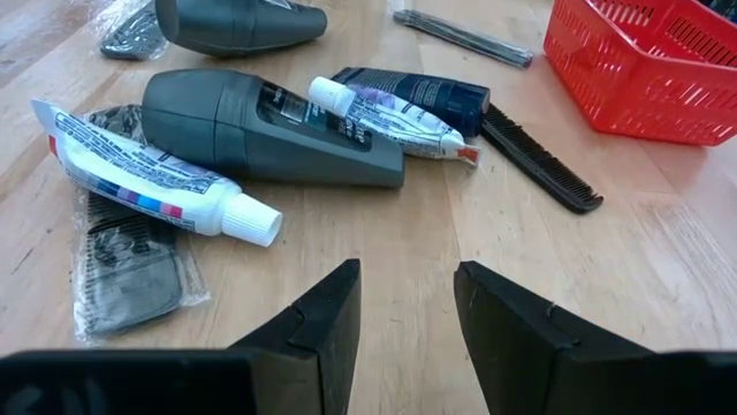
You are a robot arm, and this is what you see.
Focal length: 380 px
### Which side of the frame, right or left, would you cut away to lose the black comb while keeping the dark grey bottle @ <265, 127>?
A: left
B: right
B: right

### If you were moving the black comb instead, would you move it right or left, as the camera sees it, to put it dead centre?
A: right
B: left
B: left

